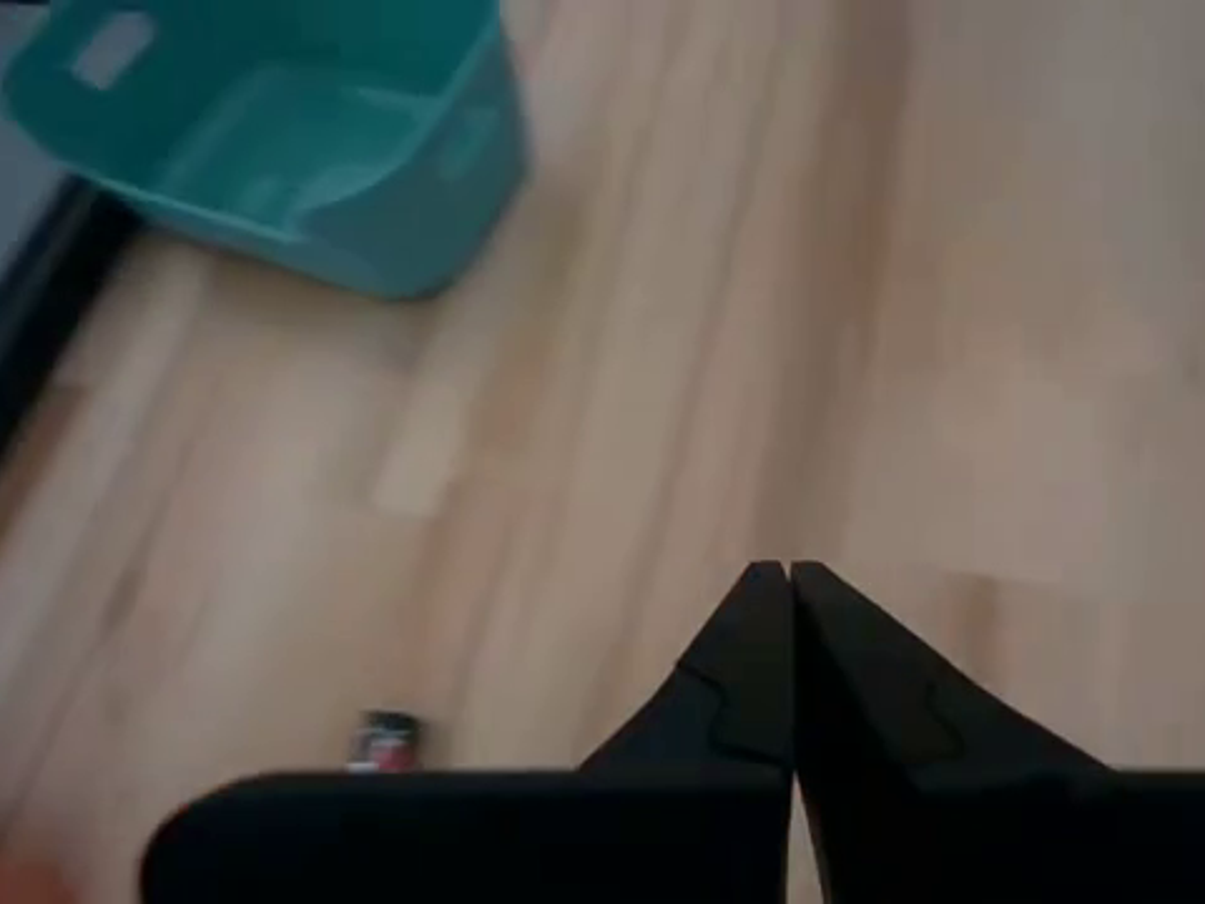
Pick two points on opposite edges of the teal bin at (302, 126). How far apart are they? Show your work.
Physical span ~ 15.4 cm
Opposite edges: (43, 148), (525, 148)
Span in the image = 525 - 43 = 482 px
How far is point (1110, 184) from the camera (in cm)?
25.9
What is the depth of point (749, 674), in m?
0.072
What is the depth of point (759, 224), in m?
0.267
